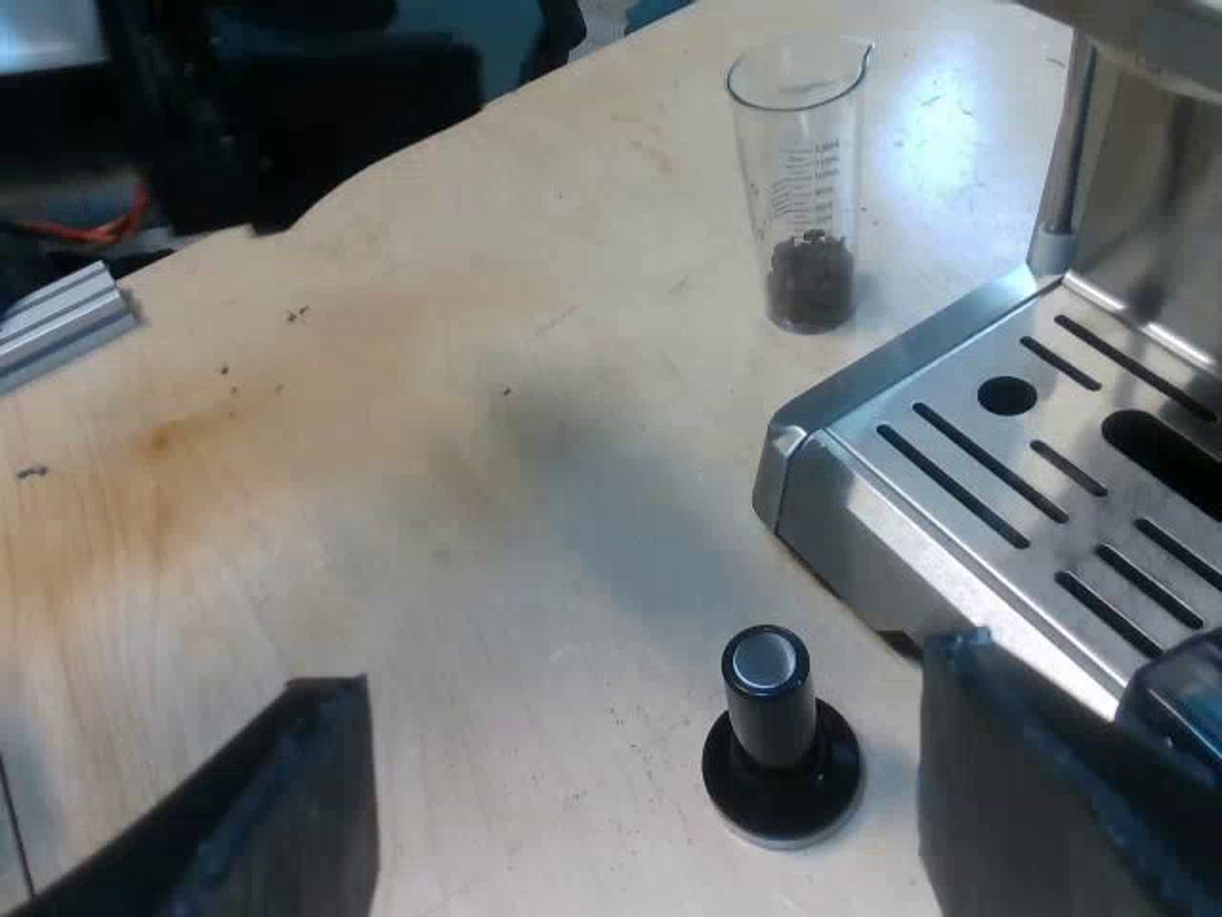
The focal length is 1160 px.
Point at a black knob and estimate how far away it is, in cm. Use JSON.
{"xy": [776, 738], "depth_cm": 34.0}
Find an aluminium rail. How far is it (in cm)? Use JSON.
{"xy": [67, 316], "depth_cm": 59.7}
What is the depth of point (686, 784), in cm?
38.3
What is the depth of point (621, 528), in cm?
46.0
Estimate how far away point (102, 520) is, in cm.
51.6
